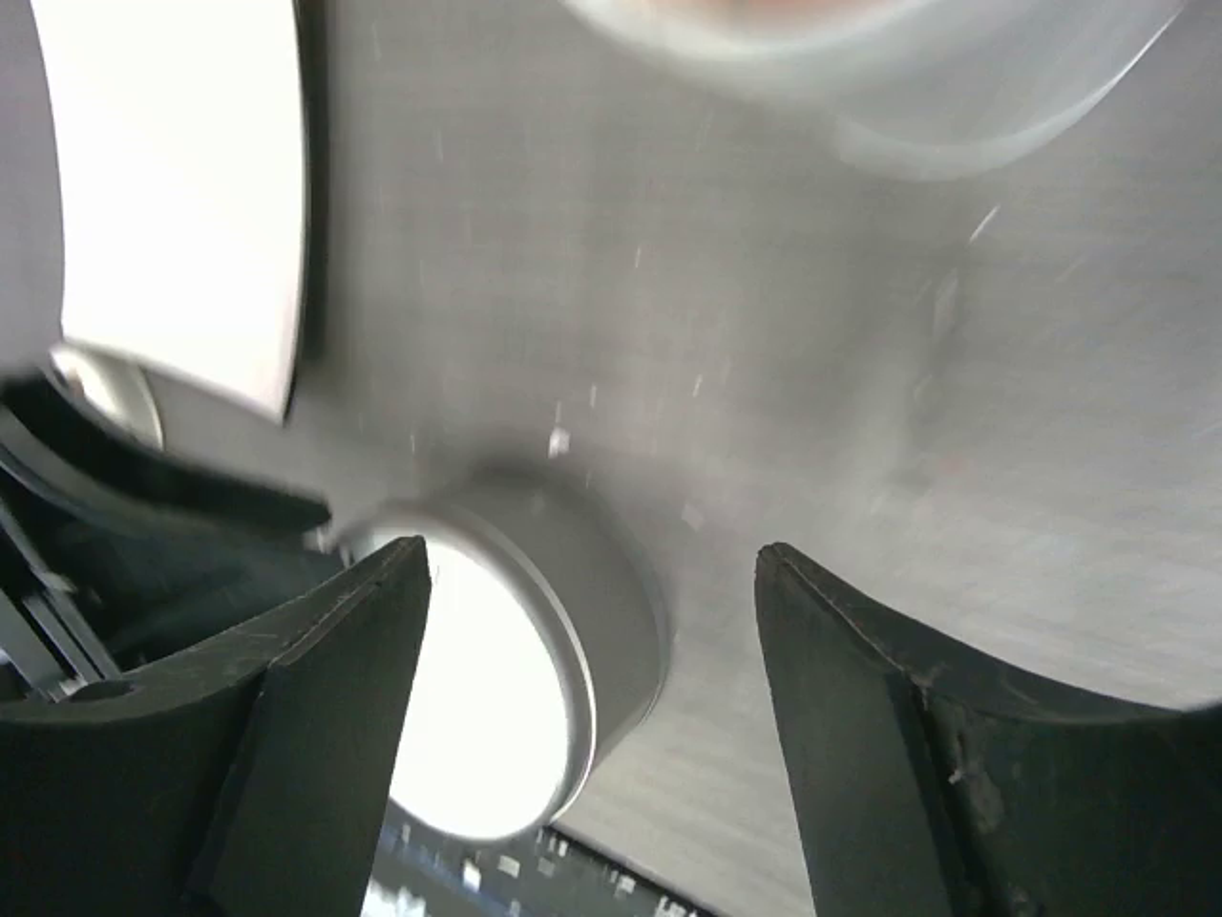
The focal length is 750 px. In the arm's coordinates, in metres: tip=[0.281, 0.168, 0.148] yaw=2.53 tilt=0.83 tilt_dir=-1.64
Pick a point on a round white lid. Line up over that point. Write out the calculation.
Round white lid: at (482, 763)
Where the gripper would land: (785, 455)
Offset right in the picture: about -0.089 m
Offset up in the picture: about -0.112 m
Picture right, in the arm's axes = (cos(yaw), sin(yaw)) = (cos(2.53), sin(2.53)) = (-0.819, 0.574)
Picture up, in the arm's axes = (-sin(yaw), cos(yaw)) = (-0.574, -0.819)
Move = offset right * picture right + offset up * picture up = -0.089 * (-0.819, 0.574) + (-0.112) * (-0.574, -0.819) = (0.137, 0.041) m
Target = tip + move = (0.281, 0.168) + (0.137, 0.041) = (0.418, 0.209) m
Distance to move = sqrt(0.137^2 + 0.041^2) = 0.143 m
Lined up already (within 0.02 m)? 0.143 >= 0.02, so no
